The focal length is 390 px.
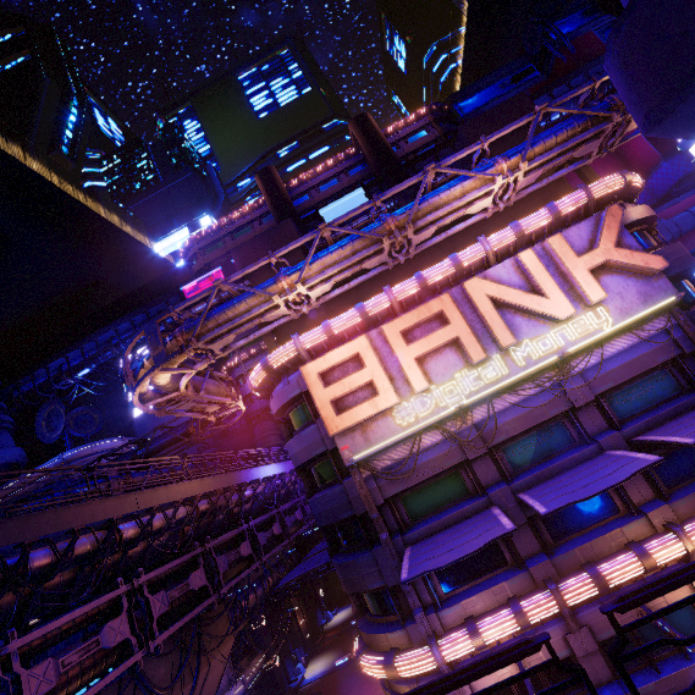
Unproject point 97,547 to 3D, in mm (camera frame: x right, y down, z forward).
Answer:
(-8417, 6702, 13432)

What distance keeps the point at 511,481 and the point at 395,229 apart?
11.7 meters

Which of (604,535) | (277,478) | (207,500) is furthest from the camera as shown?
(277,478)

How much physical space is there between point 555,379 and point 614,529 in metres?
6.12

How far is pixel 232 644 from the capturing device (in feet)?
78.6

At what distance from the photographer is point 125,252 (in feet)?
254

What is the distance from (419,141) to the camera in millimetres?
56225

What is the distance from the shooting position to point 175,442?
103 ft

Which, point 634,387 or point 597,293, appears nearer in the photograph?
point 597,293

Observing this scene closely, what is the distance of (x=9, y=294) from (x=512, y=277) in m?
83.5

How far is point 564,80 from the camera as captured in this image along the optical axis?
4768 cm

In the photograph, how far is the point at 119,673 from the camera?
42.8ft

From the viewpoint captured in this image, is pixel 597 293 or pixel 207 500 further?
pixel 207 500

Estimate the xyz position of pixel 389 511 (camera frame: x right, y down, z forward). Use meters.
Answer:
(1.85, 7.27, 17.72)

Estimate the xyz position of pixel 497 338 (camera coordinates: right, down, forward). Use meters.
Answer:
(6.25, -0.38, 16.25)

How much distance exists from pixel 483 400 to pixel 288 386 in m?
9.16

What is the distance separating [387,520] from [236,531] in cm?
1024

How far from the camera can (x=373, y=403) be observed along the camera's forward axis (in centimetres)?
1669

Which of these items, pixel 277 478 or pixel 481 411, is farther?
pixel 277 478

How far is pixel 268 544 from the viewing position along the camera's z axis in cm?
2680

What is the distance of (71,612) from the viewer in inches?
493

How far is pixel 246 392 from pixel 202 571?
117 ft

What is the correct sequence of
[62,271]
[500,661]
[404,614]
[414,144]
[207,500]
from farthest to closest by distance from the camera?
1. [62,271]
2. [414,144]
3. [207,500]
4. [404,614]
5. [500,661]
